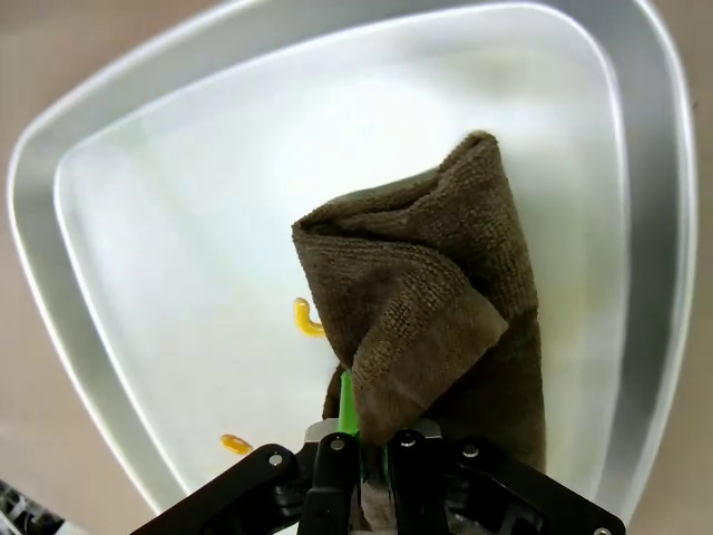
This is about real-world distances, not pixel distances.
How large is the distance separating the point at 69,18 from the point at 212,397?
0.216m

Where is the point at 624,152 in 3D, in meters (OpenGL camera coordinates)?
(0.090, 0.042, -0.111)

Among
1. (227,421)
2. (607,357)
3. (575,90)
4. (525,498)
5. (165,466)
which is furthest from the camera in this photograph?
(165,466)

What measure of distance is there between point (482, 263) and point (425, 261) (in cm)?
1.9

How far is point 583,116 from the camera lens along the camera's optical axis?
11.2cm

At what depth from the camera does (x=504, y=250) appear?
4.50 inches

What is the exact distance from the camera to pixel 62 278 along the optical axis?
0.185 metres

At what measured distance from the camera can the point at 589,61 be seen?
0.338ft

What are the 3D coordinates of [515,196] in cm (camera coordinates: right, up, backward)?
(5.4, 2.7, -12.9)

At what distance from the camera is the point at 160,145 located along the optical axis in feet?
0.496

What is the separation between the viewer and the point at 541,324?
14.3 cm

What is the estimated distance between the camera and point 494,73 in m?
0.114

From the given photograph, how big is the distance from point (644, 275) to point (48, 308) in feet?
0.924

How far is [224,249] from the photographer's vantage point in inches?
6.41

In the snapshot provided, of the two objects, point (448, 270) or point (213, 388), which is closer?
point (448, 270)

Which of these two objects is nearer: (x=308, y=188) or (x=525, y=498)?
(x=525, y=498)

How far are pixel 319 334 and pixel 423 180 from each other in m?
0.078

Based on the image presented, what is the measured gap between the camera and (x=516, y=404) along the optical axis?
0.432ft

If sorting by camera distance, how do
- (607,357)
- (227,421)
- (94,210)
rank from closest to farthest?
(607,357) → (94,210) → (227,421)

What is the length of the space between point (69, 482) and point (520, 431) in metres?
0.475

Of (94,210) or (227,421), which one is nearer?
(94,210)

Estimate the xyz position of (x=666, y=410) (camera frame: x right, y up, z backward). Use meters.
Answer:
(0.130, -0.056, -0.127)

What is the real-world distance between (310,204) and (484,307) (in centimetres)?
7.3
